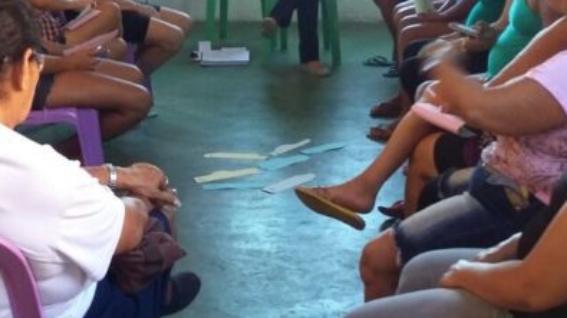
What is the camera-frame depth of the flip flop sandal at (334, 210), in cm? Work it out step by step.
Edge pixels: (298, 186), (361, 230)
Physical size parallel to the image plane ≈ 20.7 cm
Size in the image = √((361 - 298)² + (230 - 186)²) = 77 px
Focal length ≈ 1000 px
Distance from the camera = focal length · physical size / size in the image = 1000 · 20.7 / 77 = 268.8 cm
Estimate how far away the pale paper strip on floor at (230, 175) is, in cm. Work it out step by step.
Edge pixels: (194, 180), (259, 170)
Physical size parallel to the image plane ≈ 25.7 cm
Size in the image = √((259 - 194)² + (180 - 170)²) = 66 px
Distance from the camera = focal length · physical size / size in the image = 1000 · 25.7 / 66 = 389.4 cm
